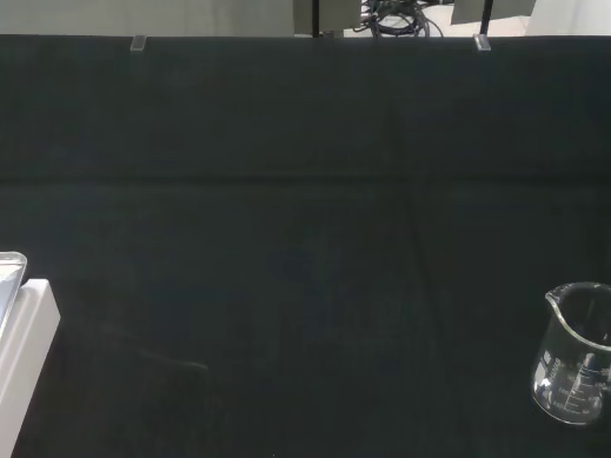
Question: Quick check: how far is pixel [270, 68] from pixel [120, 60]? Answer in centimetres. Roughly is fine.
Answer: Roughly 22 cm in a straight line.

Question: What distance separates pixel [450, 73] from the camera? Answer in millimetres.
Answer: 1040 mm.

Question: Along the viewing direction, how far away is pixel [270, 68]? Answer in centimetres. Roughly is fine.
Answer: Somewhere near 105 cm.

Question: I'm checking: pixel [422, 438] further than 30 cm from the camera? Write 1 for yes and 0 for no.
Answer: 1

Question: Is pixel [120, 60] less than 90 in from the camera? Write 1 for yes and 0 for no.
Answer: 1

